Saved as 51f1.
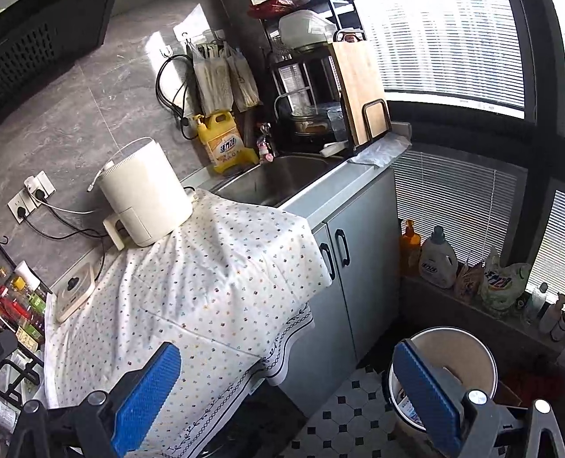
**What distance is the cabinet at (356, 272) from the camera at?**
798 mm.

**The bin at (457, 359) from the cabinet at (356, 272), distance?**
402 mm.

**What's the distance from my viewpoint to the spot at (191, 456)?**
472 mm.

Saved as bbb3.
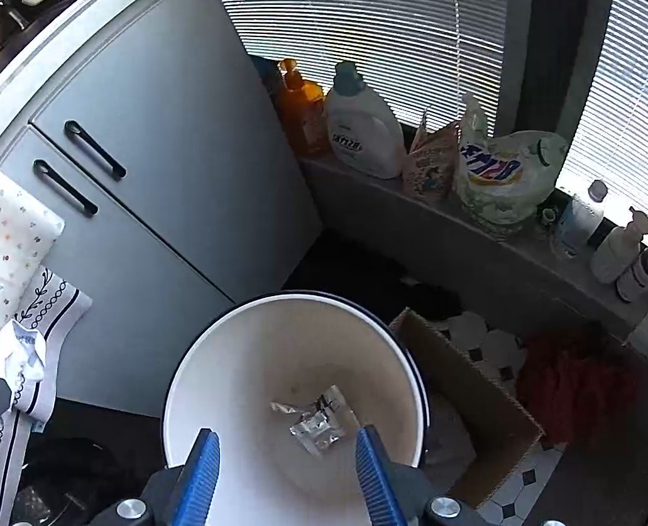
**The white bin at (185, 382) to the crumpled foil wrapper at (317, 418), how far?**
211 mm.

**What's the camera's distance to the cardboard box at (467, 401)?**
647 mm.

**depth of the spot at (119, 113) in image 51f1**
739 mm.

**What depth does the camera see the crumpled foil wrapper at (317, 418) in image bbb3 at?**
484 mm.

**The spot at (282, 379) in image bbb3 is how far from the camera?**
469 mm.

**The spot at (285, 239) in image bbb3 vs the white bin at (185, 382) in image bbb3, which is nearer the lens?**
The white bin at (185, 382) in image bbb3.

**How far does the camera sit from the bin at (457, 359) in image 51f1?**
494 mm.

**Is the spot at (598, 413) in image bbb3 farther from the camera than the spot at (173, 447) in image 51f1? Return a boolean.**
True

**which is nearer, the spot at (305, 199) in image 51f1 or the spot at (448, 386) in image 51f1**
The spot at (448, 386) in image 51f1.

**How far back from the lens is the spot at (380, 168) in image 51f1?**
704 mm.

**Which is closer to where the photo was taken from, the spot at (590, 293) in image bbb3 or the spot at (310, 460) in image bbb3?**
The spot at (310, 460) in image bbb3.

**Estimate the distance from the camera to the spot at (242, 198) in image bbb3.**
749 mm.

